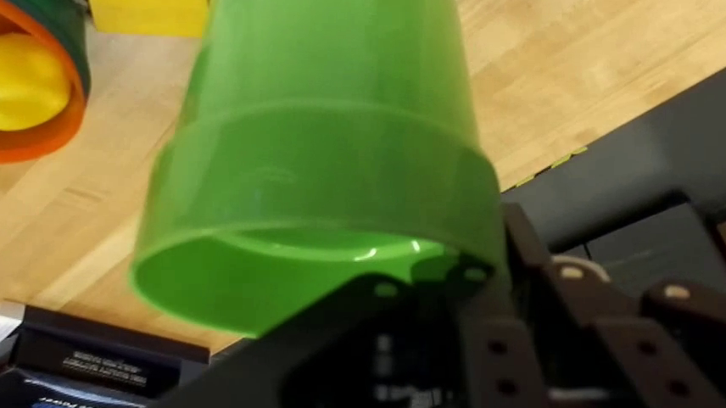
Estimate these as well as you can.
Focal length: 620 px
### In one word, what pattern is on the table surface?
Woodgrain

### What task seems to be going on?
Picking up a cup

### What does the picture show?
A close-up from a gripper's camera shows a bright green cup above a light wooden surface, with orange and yellow items at the upper left and dark boxes at the lower left.

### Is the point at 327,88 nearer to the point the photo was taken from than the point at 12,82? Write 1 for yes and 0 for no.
1

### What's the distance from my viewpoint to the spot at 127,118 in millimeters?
399 mm

